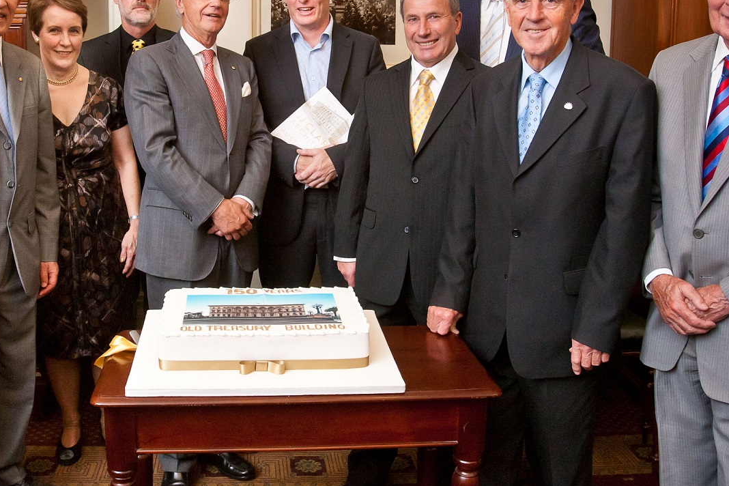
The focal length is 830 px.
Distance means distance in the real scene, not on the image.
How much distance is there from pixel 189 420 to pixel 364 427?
1.33ft

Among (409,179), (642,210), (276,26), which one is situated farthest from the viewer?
(276,26)

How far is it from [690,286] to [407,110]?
106 centimetres

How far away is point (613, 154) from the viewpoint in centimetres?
224

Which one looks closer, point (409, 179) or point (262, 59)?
point (409, 179)

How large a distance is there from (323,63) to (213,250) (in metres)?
0.89

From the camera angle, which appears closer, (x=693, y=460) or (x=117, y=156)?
(x=693, y=460)

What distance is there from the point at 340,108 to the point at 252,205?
513mm

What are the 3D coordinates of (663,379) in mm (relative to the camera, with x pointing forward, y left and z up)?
(2401, -828, -377)

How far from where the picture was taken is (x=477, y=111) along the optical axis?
8.11 ft

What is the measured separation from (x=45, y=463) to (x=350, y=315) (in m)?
1.94

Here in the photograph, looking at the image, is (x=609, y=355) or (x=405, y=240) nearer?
(x=609, y=355)

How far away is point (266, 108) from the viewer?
3.35 meters

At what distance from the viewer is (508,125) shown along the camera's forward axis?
2351mm

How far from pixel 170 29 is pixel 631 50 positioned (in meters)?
2.52

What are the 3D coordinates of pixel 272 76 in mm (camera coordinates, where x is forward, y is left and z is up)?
(3339, 374, 679)

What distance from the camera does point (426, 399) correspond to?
1962mm

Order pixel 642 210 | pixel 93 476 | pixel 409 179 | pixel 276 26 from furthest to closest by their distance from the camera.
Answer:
1. pixel 276 26
2. pixel 93 476
3. pixel 409 179
4. pixel 642 210

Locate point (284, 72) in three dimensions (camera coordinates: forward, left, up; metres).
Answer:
(3.33, 0.32, 0.69)

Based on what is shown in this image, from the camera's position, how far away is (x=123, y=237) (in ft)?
11.3

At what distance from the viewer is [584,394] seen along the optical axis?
2.41 m

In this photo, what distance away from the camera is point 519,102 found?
2370 millimetres

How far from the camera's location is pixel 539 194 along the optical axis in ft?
7.45
